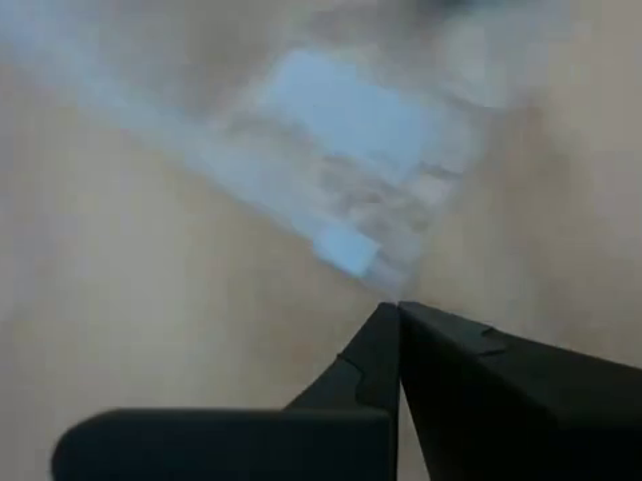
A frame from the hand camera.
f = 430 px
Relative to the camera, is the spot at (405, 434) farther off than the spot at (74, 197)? no
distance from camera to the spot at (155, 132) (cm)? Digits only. 12.2
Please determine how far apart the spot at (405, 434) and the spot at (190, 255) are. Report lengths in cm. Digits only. 7.0
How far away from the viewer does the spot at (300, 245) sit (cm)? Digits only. 11.3
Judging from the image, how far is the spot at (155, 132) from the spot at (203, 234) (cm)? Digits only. 3.2
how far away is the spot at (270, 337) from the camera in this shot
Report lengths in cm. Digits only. 11.1
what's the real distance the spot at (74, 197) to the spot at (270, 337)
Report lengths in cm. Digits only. 6.7
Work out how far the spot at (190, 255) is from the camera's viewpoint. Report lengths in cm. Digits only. 11.7
